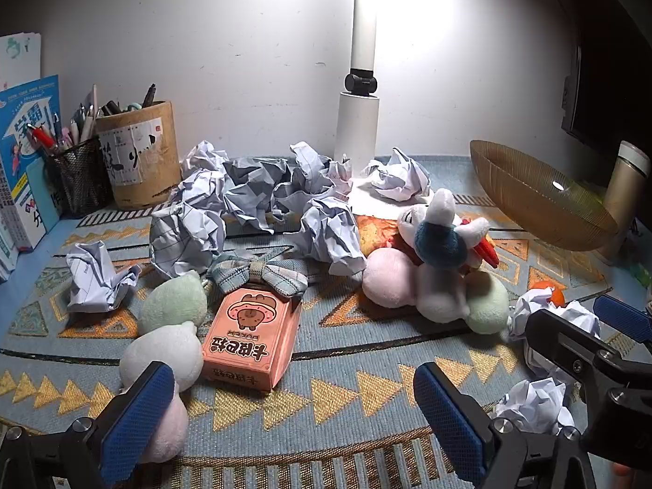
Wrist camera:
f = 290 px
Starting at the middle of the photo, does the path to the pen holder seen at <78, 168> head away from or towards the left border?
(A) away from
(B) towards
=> B
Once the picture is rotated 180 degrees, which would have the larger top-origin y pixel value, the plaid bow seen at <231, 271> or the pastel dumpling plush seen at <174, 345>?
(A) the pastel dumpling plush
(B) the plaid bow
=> B
